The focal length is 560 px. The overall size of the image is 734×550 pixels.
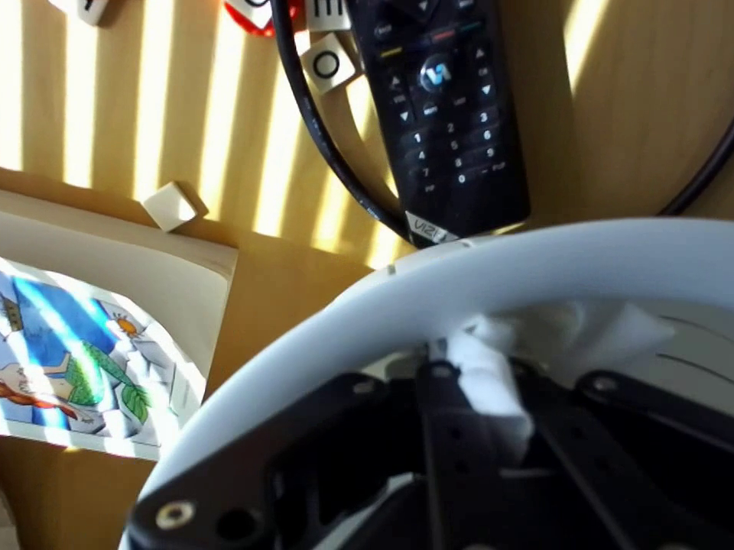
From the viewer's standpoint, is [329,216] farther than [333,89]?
Yes

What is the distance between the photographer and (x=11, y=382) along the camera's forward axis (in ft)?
0.86

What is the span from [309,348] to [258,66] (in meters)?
0.16

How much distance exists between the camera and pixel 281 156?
25.4 cm

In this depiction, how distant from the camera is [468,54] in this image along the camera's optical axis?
0.22 meters

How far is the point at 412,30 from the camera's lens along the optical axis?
0.703 feet

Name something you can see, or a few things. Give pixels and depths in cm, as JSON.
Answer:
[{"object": "black remote", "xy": [458, 130], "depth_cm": 23.0}]

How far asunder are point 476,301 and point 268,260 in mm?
167

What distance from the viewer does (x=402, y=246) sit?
277 mm

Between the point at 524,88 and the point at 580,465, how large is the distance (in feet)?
0.66

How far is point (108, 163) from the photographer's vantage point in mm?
249

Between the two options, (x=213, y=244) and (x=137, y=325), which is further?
(x=213, y=244)

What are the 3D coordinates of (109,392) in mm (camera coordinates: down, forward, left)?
(57, 269, 125)

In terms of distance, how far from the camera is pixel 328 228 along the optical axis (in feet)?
0.89

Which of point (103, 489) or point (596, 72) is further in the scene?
point (103, 489)

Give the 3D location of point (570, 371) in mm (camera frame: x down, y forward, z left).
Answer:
(25, 149, -53)

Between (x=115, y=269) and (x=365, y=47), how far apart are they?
0.468 feet

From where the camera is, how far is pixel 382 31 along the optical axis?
0.21 m
